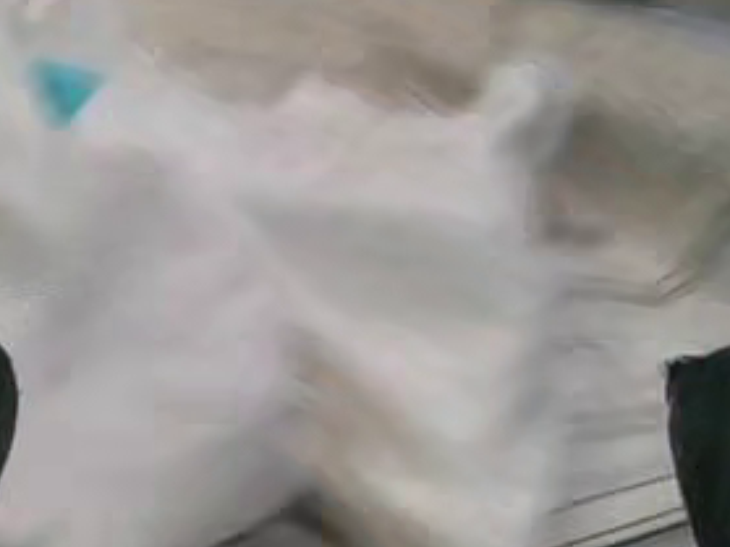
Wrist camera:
lens-to-surface at (380, 276) distance - 25.8 cm.
the surface at (105, 317) range from camera - 21.3 cm.
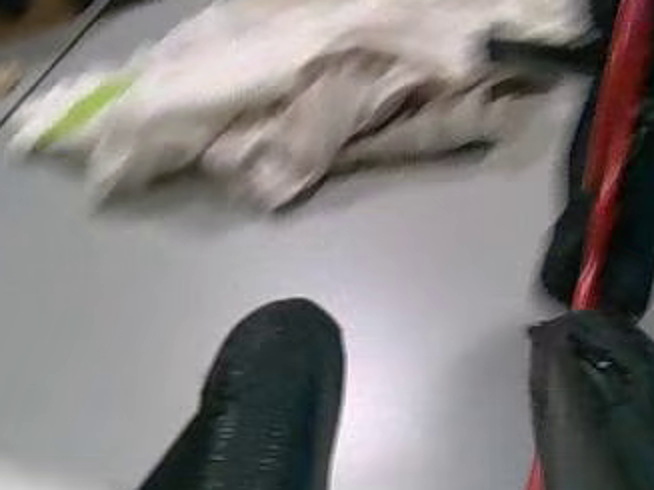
lens-to-surface at (359, 67) distance - 57.2 cm.
the surface at (399, 55) range from camera - 56.0 cm.
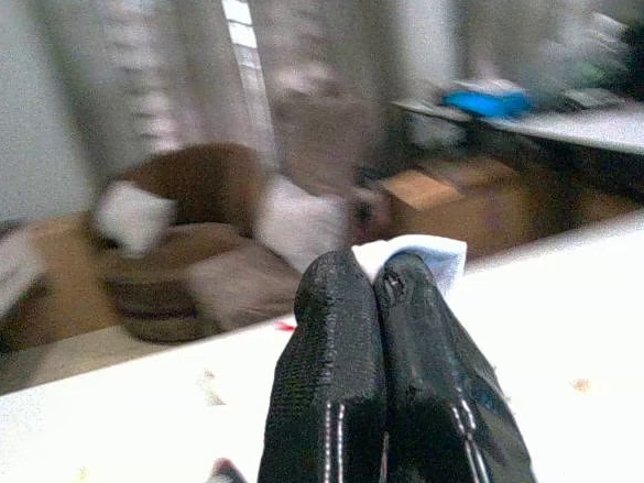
lens-to-surface at (355, 320) distance - 7.0 cm.
the surface at (425, 303) range from camera - 7.5 cm.
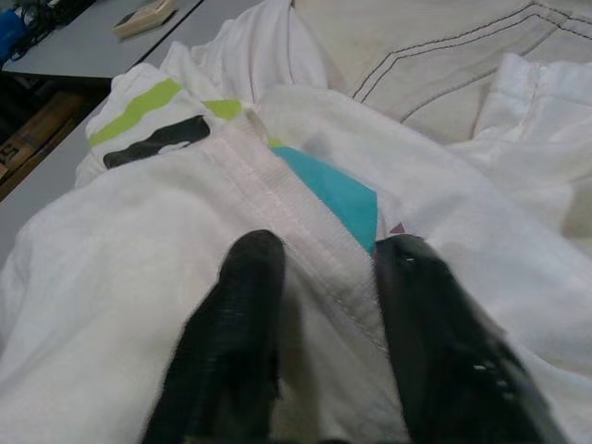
lens-to-surface at (151, 257) distance - 12.2 cm.
the surface at (445, 127) range from camera - 15.8 cm.
